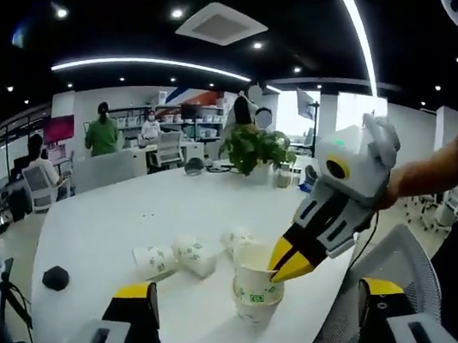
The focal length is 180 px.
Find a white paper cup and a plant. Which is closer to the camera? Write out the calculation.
White paper cup: pixel (256, 315), depth ≈ 21.4 cm
Plant: pixel (250, 145), depth ≈ 80.6 cm
Comparison: 21.4 < 80.6
Closer: white paper cup
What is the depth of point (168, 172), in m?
1.088
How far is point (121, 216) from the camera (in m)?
0.519
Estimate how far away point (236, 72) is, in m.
4.163
